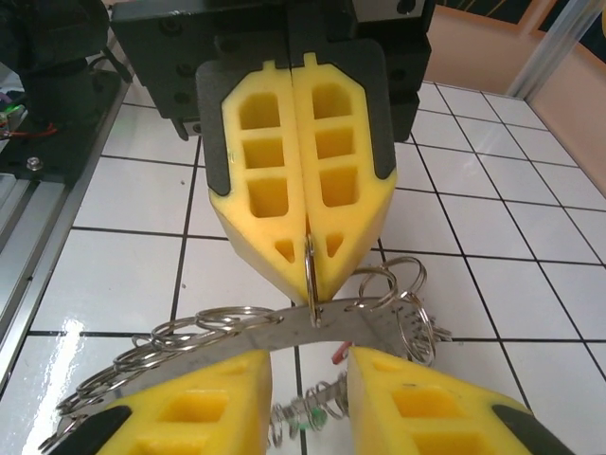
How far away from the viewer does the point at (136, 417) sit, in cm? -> The point at (136, 417) has a depth from the camera of 6.2 centimeters.
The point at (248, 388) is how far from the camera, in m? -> In camera coordinates, the point at (248, 388) has a depth of 0.071 meters.
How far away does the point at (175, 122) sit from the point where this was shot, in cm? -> The point at (175, 122) sits 14.7 centimeters from the camera.
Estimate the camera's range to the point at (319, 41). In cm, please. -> The camera sees the point at (319, 41) at a depth of 10.3 centimeters.
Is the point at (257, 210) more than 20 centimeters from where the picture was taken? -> No
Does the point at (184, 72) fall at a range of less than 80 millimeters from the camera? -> No
